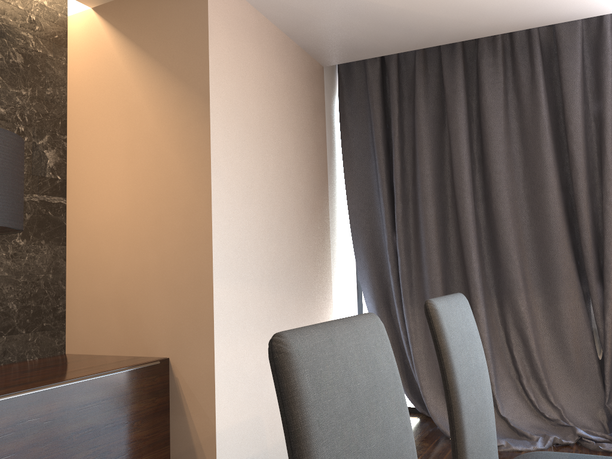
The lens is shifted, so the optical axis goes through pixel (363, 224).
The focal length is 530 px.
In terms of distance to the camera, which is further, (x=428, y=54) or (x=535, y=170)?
(x=428, y=54)

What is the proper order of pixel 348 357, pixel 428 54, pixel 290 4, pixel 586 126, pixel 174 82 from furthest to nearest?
1. pixel 428 54
2. pixel 586 126
3. pixel 290 4
4. pixel 174 82
5. pixel 348 357

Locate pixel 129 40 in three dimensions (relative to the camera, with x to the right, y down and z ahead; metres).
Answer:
(-1.19, -0.93, 2.66)

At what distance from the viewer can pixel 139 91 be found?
261 cm

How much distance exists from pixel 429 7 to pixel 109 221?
206 centimetres

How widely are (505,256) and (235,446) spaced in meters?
2.00

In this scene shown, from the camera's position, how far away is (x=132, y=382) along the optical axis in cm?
223

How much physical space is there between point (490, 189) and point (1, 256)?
2776 mm

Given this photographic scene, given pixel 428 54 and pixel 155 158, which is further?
pixel 428 54

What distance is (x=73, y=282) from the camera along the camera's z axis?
2.72 metres

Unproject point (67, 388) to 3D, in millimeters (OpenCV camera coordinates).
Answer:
(-1106, 613, 1959)

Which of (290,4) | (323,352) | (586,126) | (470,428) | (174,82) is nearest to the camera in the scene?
(323,352)

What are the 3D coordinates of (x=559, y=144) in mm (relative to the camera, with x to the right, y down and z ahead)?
(1303, -533, 3507)

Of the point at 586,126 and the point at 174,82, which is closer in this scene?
the point at 174,82

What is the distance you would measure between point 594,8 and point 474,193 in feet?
4.30

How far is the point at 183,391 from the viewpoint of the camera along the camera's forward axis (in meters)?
2.37

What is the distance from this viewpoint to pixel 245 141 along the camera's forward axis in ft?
8.81

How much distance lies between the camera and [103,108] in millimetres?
2711

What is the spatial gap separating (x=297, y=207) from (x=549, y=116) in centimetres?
175

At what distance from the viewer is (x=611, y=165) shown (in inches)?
129

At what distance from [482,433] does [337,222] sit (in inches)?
96.8

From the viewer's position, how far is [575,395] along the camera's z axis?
3307 millimetres

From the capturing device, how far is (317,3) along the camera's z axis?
2854mm
